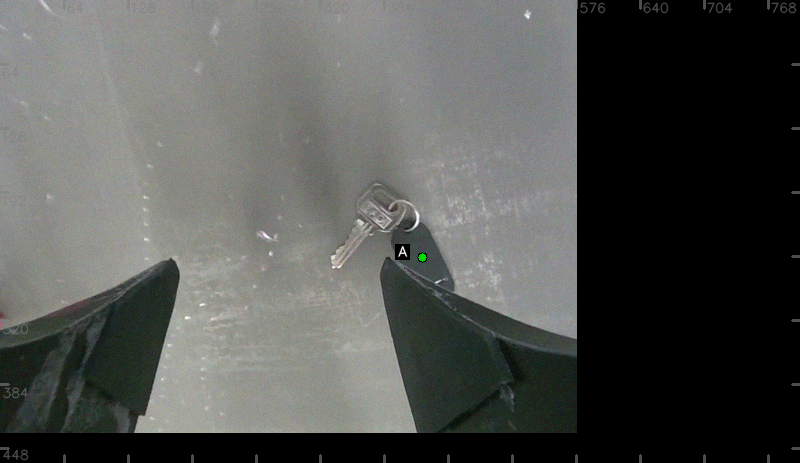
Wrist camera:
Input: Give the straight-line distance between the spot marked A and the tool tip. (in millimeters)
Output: 87 mm
